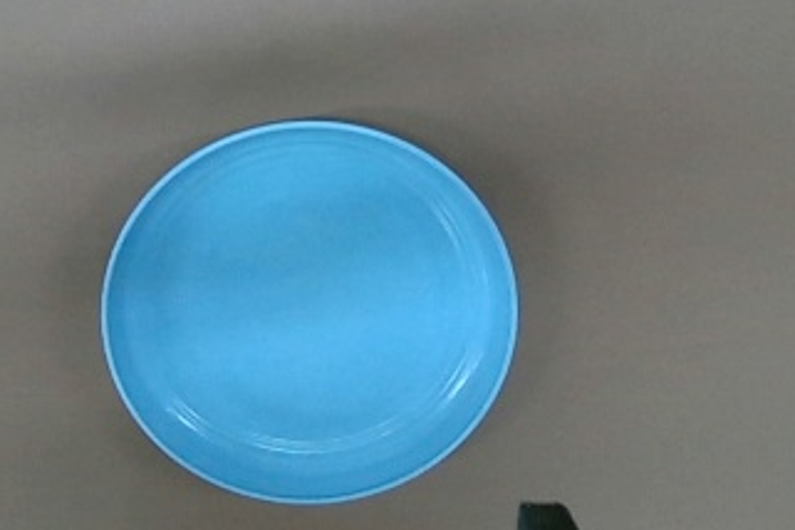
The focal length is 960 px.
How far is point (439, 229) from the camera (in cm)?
46.2
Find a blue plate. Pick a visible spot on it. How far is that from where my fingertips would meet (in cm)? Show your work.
Where the fingertips would meet: pixel (237, 524), depth ≈ 16.4 cm
Blue plate: pixel (308, 288), depth ≈ 47.1 cm
Forward = object depth − fingertip depth = 47.1 − 16.4 = 30.7 cm
Right of the fingertips ≈ 1.6 cm
Down from the fingertips ≈ 0.0 cm
Straight-line distance = √(forward² + right² + down²) = √(30.7² + 1.6² + 0.0²) = 30.7 cm
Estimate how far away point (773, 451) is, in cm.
50.7
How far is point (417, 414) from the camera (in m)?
0.484
